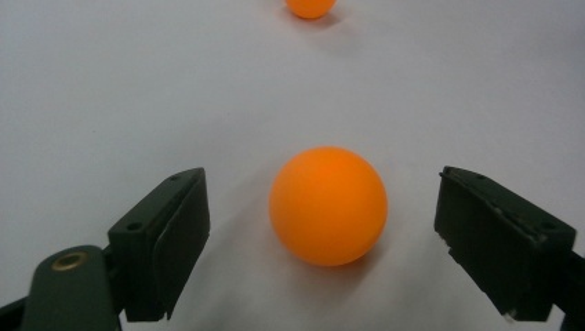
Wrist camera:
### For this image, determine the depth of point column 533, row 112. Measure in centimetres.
17.6

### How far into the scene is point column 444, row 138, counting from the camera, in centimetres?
15.7

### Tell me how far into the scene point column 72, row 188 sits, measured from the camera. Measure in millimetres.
122

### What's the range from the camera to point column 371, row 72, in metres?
0.186

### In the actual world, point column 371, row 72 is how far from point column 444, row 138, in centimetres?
6.1

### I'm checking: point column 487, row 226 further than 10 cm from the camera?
no

